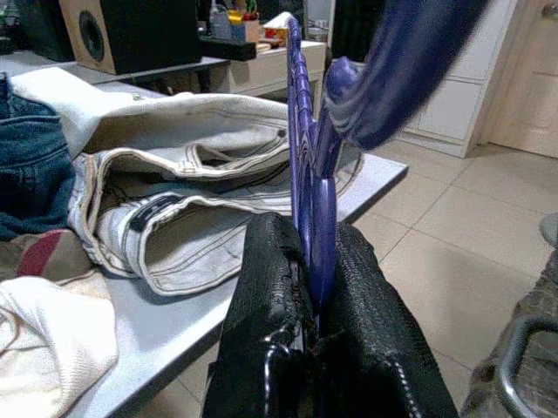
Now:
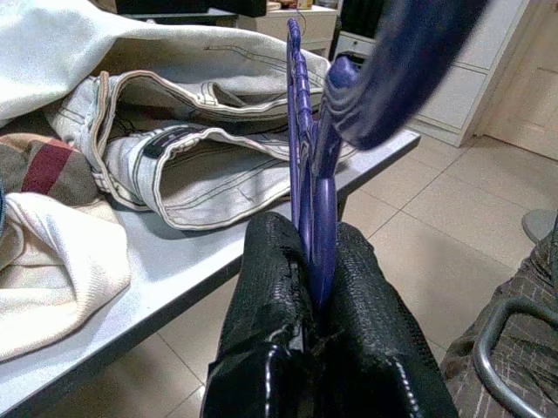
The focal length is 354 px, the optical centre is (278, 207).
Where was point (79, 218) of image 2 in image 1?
[67, 298]
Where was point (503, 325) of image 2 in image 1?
[524, 344]
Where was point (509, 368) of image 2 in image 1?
[536, 393]
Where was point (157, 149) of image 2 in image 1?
[140, 222]
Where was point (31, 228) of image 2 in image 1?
[21, 314]
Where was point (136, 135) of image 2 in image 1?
[126, 205]
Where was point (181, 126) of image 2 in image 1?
[165, 195]
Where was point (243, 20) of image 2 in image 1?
[235, 65]
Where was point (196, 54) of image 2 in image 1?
[178, 120]
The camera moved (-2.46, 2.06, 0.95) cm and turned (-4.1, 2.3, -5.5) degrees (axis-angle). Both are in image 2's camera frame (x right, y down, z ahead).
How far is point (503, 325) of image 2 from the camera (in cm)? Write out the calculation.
In image 1: (524, 344)
Lens distortion: small
Corrected for the turn = (524, 344) rotated by (4.1, -2.3, 5.5) degrees = (485, 333)
Parallax in x = 485 − 503 = -18 px
Pixels from centre = 485 − 278 = 207 px
Depth = (focal length × move right − pixels from centre × move ahead) ÷ parallax = (354 × (-2.46) − 207 × 0.95) ÷ (-18) = (-870.84 − 196.65) ÷ (-18) = -1067.49 ÷ (-18) = 59.3 cm
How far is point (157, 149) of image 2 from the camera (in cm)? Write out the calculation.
In image 1: (140, 222)
Lens distortion: small
Corrected for the turn = (140, 222) rotated by (4.1, -2.3, 5.5) degrees = (124, 183)
Parallax in y = 183 − 149 = 34 px
Pixels from centre = 183 − 207 = -24 px
Depth = (focal length × move down − pixels from centre × move ahead) ÷ parallax = (354 × 2.06 − (-24) × 0.95) ÷ 34 = (729.24 − (-22.8)) ÷ 34 = 752.04 ÷ 34 = 22.1 cm
